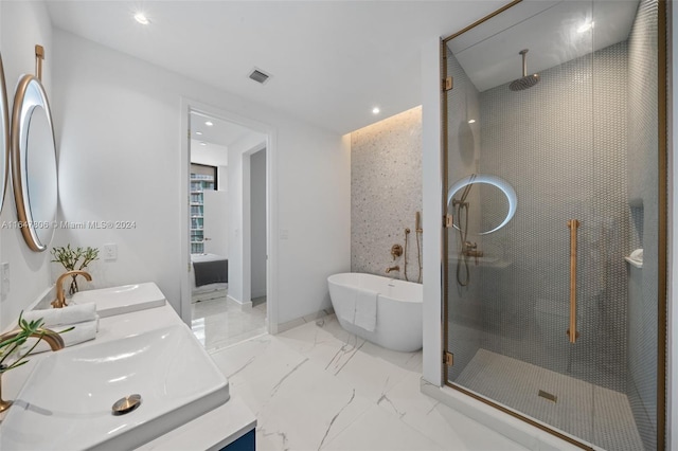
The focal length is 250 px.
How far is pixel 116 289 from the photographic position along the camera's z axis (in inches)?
67.6

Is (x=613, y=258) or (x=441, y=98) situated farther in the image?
(x=441, y=98)

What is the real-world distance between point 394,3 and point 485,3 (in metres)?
0.55

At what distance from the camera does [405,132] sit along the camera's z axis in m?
3.12

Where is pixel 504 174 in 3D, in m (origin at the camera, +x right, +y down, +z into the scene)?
(1.12, -0.35, 1.72)

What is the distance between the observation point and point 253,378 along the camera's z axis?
2053 mm

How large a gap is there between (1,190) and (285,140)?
91.0 inches

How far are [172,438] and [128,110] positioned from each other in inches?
88.6

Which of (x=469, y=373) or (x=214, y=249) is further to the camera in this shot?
(x=214, y=249)

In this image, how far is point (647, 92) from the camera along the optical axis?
1199mm

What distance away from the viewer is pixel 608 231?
55.6 inches

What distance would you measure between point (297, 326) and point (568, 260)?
2608 mm

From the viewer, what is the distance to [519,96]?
1.67 m

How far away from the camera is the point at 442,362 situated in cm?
181

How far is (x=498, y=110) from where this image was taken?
1.75 metres

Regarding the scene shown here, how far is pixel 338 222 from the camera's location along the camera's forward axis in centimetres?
355

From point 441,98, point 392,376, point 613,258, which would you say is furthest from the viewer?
point 392,376

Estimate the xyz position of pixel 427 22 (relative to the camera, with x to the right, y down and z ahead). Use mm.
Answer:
(571, -1310, 1644)

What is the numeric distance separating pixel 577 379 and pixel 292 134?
10.3ft

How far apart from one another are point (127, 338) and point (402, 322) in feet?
6.60

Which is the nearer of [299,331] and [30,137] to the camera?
[30,137]

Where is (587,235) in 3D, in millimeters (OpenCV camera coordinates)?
(1430, 58, 1466)

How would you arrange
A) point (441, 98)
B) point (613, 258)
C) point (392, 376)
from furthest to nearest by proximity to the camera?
point (392, 376)
point (441, 98)
point (613, 258)
